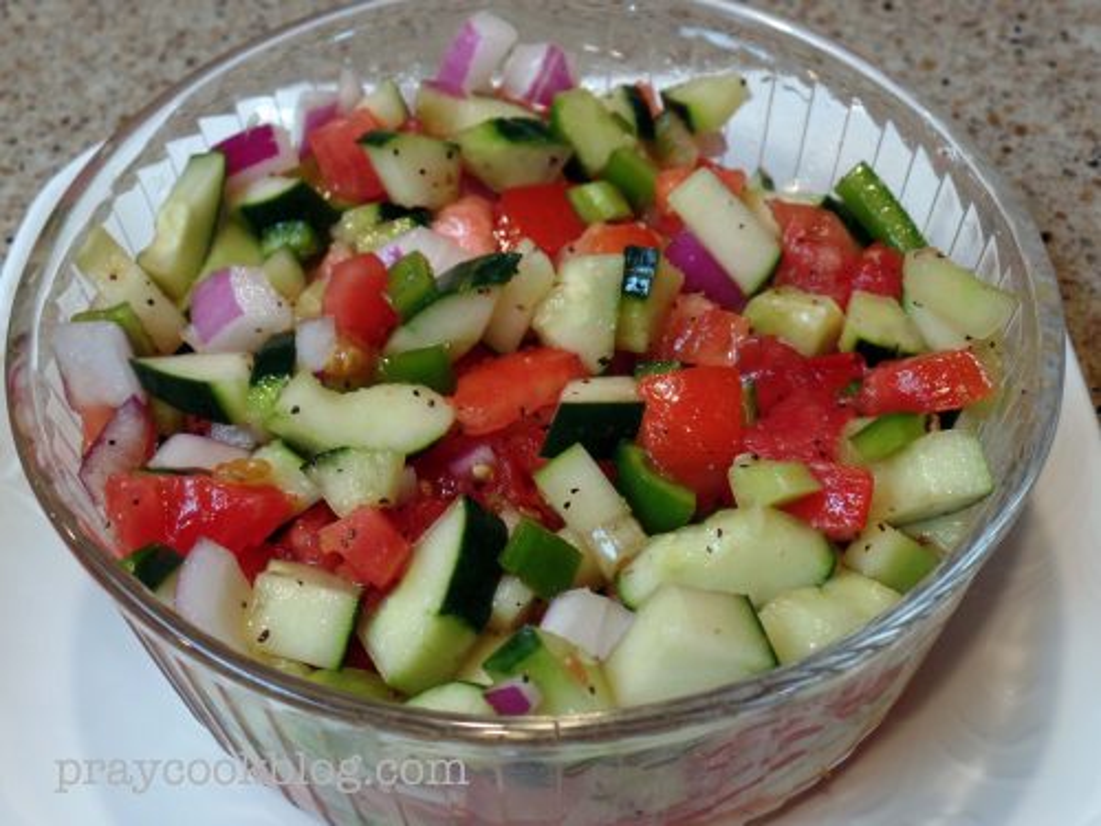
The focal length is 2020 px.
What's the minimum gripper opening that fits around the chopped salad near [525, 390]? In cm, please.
15.3 cm.
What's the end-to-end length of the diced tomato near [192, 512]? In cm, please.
2.9 cm.
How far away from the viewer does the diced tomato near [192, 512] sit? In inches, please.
12.6 in.
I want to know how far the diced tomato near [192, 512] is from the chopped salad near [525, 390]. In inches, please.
2.3 in.
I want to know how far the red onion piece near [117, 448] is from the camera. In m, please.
0.337 m.
